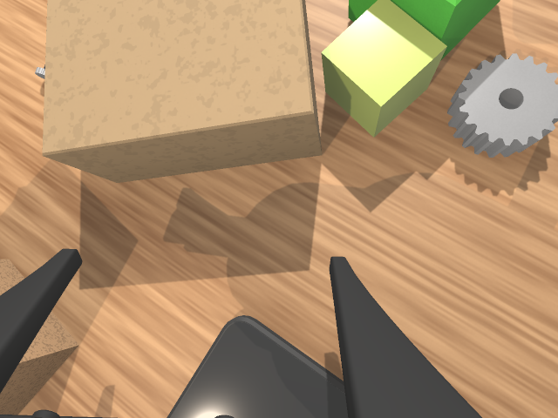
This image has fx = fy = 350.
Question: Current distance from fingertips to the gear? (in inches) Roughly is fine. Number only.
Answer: 5

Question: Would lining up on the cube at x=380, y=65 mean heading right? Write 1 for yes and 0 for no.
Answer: 1

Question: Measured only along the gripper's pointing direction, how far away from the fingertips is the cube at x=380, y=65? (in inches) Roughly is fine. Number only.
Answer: 2

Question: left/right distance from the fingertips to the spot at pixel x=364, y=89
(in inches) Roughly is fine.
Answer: right: 2

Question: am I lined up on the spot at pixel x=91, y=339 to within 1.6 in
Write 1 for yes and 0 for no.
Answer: 0

